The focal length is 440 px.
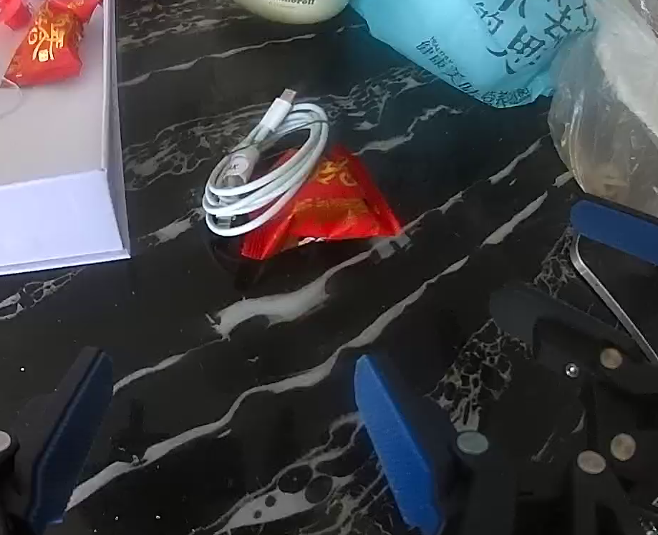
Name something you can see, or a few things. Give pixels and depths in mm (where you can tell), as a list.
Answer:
- coiled white charging cable (266, 170)
- red candy packet (329, 209): 179 mm

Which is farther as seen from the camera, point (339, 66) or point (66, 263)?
point (339, 66)

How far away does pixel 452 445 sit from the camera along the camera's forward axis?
8.1 cm

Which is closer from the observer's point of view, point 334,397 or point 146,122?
point 334,397

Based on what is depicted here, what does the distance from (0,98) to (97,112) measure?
65 mm

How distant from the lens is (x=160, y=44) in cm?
23.6

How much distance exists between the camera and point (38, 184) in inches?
4.56

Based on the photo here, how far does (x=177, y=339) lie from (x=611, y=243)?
0.19m

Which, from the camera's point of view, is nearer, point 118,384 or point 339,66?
point 118,384

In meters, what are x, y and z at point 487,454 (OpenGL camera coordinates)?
(0.033, -0.036, -0.077)

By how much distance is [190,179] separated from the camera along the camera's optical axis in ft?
0.66

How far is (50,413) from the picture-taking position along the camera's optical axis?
7.4cm

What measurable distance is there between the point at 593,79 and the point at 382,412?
0.852ft

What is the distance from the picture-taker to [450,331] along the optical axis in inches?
8.13

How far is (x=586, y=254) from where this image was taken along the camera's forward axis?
0.25 m

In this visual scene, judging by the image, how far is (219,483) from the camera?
0.488ft

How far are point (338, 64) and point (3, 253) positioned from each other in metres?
0.23

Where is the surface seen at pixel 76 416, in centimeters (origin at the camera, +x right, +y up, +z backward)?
(-5.2, -3.4, -7.9)
